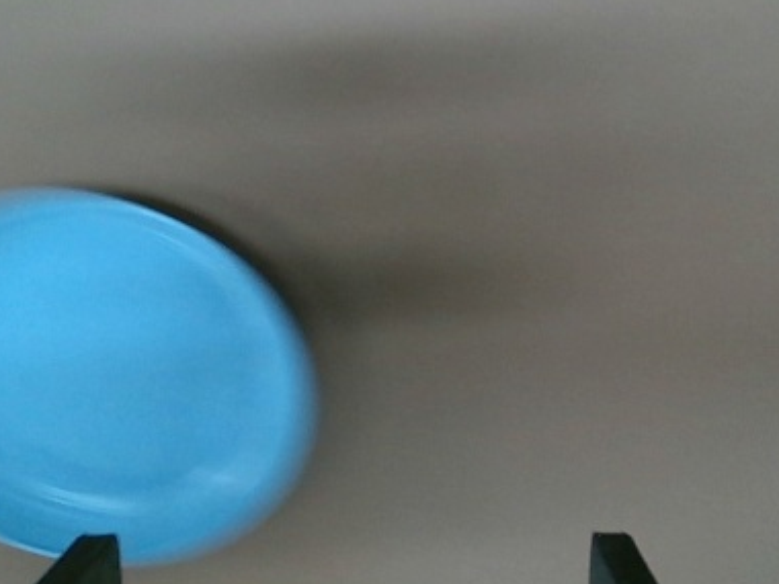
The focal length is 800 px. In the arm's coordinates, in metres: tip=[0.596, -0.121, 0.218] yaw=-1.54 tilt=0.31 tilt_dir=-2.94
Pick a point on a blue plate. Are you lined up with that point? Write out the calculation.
Blue plate: at (85, 365)
Going straight down, the gripper lands at: (356, 197)
Offset right in the picture ≈ -0.137 m
Offset up in the picture ≈ -0.079 m
Picture right, in the arm's axes = (cos(yaw), sin(yaw)) = (cos(-1.54), sin(-1.54)) = (0.031, -1.000)
Picture up, in the arm's axes = (-sin(yaw), cos(yaw)) = (1.000, 0.031)
Move = offset right × picture right + offset up × picture up = -0.137 × (0.031, -1.000) + (-0.079) × (1.000, 0.031) = (-0.083, 0.135) m
Goal = tip + move = (0.596, -0.121) + (-0.083, 0.135) = (0.513, 0.014) m
Distance to move = √((-0.083)² + 0.135²) = 0.158 m
Lined up (within 0.02 m)? 0.158 ≥ 0.02, so no
